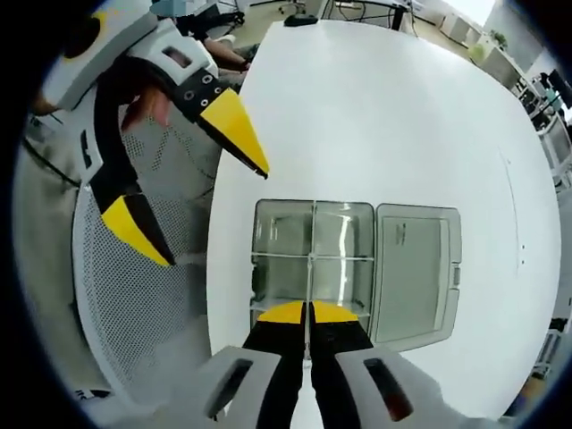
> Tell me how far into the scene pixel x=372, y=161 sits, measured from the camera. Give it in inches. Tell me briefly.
Along the camera's viewing axis, pixel x=372, y=161 is 9.1 inches out.
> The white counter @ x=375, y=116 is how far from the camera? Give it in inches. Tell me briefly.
Along the camera's viewing axis, the white counter @ x=375, y=116 is 9.6 inches out.
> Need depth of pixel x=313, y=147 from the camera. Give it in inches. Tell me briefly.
The camera is separated from pixel x=313, y=147 by 9.5 inches.
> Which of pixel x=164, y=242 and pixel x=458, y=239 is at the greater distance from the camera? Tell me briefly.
Looking at pixel x=164, y=242 and pixel x=458, y=239, the one further back is pixel x=458, y=239.
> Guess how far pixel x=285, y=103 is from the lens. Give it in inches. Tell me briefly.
In this image, the depth of pixel x=285, y=103 is roughly 10.2 inches.
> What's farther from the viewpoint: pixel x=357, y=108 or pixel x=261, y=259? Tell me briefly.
Of pixel x=357, y=108 and pixel x=261, y=259, the one farther from the camera is pixel x=357, y=108.
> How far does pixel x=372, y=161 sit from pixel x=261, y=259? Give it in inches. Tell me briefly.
Pixel x=372, y=161 lies at a distance from pixel x=261, y=259 of about 7.3 inches.
